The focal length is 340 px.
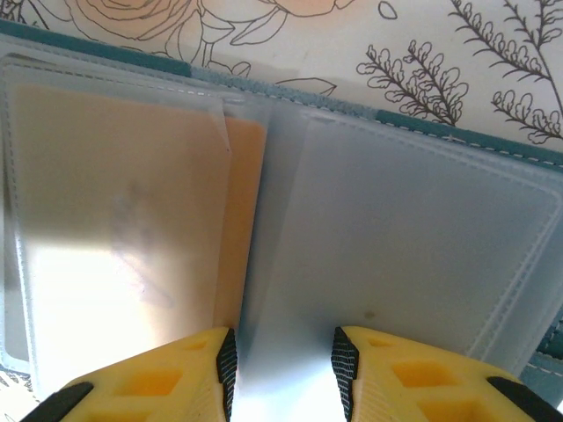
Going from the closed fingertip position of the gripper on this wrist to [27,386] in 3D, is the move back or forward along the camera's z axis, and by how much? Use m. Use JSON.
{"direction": "forward", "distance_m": 0.027}

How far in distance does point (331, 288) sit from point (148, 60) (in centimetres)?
7.0

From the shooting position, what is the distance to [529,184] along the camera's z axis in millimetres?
70

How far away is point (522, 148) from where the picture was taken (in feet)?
0.25

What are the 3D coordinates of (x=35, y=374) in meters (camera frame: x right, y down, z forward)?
(-0.073, 0.048, 0.099)

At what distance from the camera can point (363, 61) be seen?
0.249 ft

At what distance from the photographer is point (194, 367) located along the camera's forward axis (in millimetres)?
68

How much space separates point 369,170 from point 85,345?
88mm

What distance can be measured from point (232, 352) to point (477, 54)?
9.0cm

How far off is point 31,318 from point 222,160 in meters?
0.07

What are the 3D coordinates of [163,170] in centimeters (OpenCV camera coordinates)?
(-2.7, -0.9, 7.6)

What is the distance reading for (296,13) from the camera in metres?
0.07

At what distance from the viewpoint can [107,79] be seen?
0.234 ft

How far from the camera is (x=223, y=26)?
0.08 metres

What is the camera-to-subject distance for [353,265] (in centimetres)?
7.9

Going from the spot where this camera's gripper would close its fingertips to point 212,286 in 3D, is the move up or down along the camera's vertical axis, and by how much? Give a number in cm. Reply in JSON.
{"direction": "up", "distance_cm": 1.7}

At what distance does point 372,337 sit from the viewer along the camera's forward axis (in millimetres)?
81

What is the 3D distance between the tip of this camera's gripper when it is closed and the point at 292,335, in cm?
0.7

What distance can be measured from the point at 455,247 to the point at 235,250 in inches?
1.94

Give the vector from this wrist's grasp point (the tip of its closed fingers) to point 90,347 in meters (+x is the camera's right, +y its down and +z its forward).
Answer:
(-0.054, 0.002, 0.000)

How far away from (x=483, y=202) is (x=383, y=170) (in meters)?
0.02

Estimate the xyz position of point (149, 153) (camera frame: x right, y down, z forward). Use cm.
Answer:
(-2.9, -1.2, 7.5)
